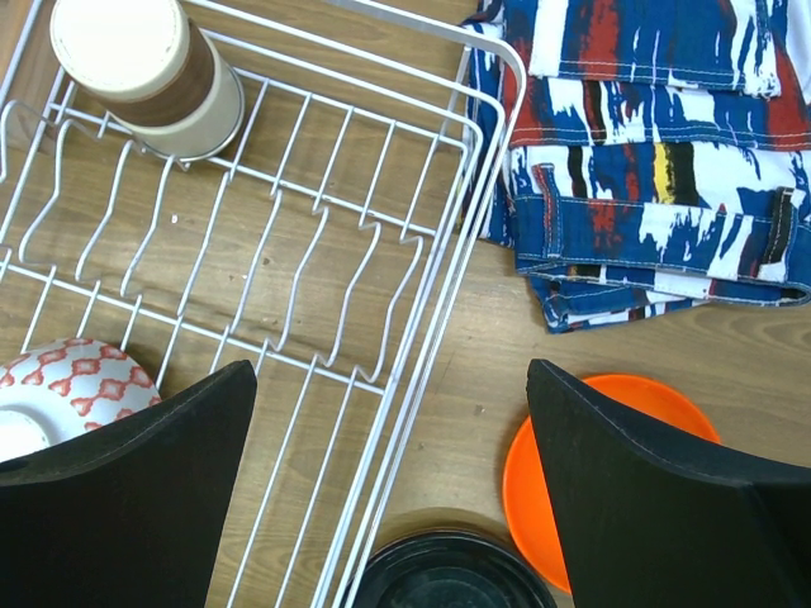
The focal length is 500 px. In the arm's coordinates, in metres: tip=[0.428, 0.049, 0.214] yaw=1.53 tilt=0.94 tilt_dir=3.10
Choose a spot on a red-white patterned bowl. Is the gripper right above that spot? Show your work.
Red-white patterned bowl: pixel (69, 386)
Where the gripper would land: (401, 354)
Gap right in the picture ≈ -0.187 m
Gap up in the picture ≈ -0.015 m
Picture right, in the arm's axes = (cos(yaw), sin(yaw)) = (cos(1.53), sin(1.53)) = (0.041, 0.999)
Picture up, in the arm's axes = (-sin(yaw), cos(yaw)) = (-0.999, 0.041)
Move = gap right × picture right + gap up × picture up = -0.187 × (0.041, 0.999) + (-0.015) × (-0.999, 0.041) = (0.007, -0.187) m
Target = tip + move = (0.428, 0.049) + (0.007, -0.187) = (0.435, -0.138) m
Length of the move = √(0.007² + (-0.187)²) = 0.187 m
Lined up (within 0.02 m)? 0.187 ≥ 0.02, so no
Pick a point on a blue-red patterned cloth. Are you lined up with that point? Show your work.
Blue-red patterned cloth: pixel (651, 196)
Where the gripper would land: (401, 354)
Gap right in the picture ≈ 0.157 m
Gap up in the picture ≈ 0.095 m
Picture right, in the arm's axes = (cos(yaw), sin(yaw)) = (cos(1.53), sin(1.53)) = (0.041, 0.999)
Picture up, in the arm's axes = (-sin(yaw), cos(yaw)) = (-0.999, 0.041)
Move = gap right × picture right + gap up × picture up = 0.157 × (0.041, 0.999) + 0.095 × (-0.999, 0.041) = (-0.088, 0.161) m
Target = tip + move = (0.428, 0.049) + (-0.088, 0.161) = (0.340, 0.210) m
Length of the move = √((-0.088)² + 0.161²) = 0.183 m
Lined up (within 0.02 m)? 0.183 ≥ 0.02, so no
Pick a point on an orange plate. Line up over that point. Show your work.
Orange plate: pixel (527, 507)
Where the gripper would land: (401, 354)
Gap right in the picture ≈ 0.083 m
Gap up in the picture ≈ -0.104 m
Picture right, in the arm's axes = (cos(yaw), sin(yaw)) = (cos(1.53), sin(1.53)) = (0.041, 0.999)
Picture up, in the arm's axes = (-sin(yaw), cos(yaw)) = (-0.999, 0.041)
Move = gap right × picture right + gap up × picture up = 0.083 × (0.041, 0.999) + (-0.104) × (-0.999, 0.041) = (0.107, 0.079) m
Target = tip + move = (0.428, 0.049) + (0.107, 0.079) = (0.535, 0.128) m
Length of the move = √(0.107² + 0.079²) = 0.133 m
Already lined up (within 0.02 m)? 0.133 ≥ 0.02, so no
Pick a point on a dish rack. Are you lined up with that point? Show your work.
Dish rack: pixel (306, 252)
Where the gripper would land: (401, 354)
Gap right in the picture ≈ -0.066 m
Gap up in the picture ≈ 0.070 m
Picture right, in the arm's axes = (cos(yaw), sin(yaw)) = (cos(1.53), sin(1.53)) = (0.041, 0.999)
Picture up, in the arm's axes = (-sin(yaw), cos(yaw)) = (-0.999, 0.041)
Move = gap right × picture right + gap up × picture up = -0.066 × (0.041, 0.999) + 0.070 × (-0.999, 0.041) = (-0.073, -0.063) m
Target = tip + move = (0.428, 0.049) + (-0.073, -0.063) = (0.355, -0.014) m
Length of the move = √((-0.073)² + (-0.063)²) = 0.096 m
Lined up (within 0.02 m)? 0.096 ≥ 0.02, so no
